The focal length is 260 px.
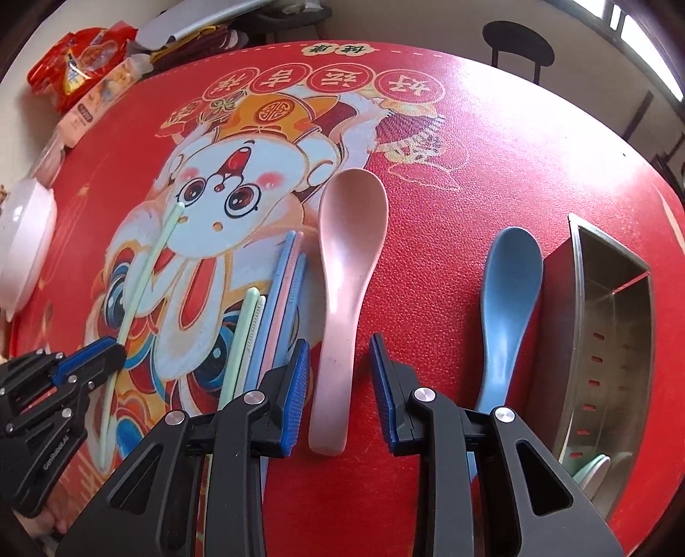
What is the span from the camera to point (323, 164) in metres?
0.171

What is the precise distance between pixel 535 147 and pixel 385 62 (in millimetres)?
193

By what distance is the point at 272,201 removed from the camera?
0.164m

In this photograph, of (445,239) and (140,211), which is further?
(140,211)

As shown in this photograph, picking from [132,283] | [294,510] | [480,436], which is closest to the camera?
[480,436]

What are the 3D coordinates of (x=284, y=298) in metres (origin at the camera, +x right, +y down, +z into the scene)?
(-0.028, 0.007, 0.137)

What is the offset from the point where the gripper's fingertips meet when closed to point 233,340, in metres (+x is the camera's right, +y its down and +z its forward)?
(-0.055, -0.007, 0.001)

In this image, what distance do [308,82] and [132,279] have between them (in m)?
0.251

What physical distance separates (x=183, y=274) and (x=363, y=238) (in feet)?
0.384

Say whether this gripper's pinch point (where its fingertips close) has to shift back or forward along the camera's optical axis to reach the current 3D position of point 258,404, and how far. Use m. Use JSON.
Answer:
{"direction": "back", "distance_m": 0.056}

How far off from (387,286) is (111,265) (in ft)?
0.728

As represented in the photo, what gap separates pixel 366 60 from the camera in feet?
0.754

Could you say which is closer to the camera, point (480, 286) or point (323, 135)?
point (480, 286)

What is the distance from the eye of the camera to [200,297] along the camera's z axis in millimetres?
146

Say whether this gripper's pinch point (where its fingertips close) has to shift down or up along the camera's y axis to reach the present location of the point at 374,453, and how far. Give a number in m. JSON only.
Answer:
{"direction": "down", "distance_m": 0.045}

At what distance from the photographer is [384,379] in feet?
0.284

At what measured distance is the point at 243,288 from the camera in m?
0.145

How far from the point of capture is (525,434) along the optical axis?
51 millimetres

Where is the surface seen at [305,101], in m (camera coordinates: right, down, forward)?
(-0.030, -0.171, 0.203)

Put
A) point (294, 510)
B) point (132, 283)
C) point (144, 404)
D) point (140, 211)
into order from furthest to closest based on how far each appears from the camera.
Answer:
1. point (140, 211)
2. point (132, 283)
3. point (144, 404)
4. point (294, 510)

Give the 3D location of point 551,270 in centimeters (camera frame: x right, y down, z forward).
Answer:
(12.6, -0.8, 11.8)

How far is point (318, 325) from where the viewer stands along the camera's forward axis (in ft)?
0.439

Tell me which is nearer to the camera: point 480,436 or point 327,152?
point 480,436

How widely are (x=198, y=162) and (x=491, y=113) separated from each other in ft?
0.906

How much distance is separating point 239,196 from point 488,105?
251 mm

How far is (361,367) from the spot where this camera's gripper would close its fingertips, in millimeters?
12

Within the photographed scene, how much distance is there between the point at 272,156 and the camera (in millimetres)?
179
